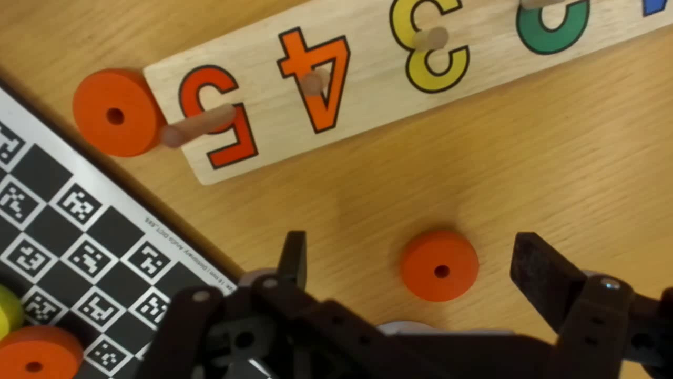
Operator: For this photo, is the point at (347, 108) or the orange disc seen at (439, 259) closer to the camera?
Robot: the point at (347, 108)
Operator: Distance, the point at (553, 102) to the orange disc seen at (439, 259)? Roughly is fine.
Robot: approx. 9 cm
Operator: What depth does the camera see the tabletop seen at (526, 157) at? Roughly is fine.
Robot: approx. 18 cm
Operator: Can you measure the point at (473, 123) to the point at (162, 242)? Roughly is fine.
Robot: approx. 15 cm
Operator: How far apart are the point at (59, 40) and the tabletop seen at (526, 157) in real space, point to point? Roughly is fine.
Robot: approx. 21 cm
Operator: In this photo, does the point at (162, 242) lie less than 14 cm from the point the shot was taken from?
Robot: no
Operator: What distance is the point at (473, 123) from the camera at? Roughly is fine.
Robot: approx. 17 cm
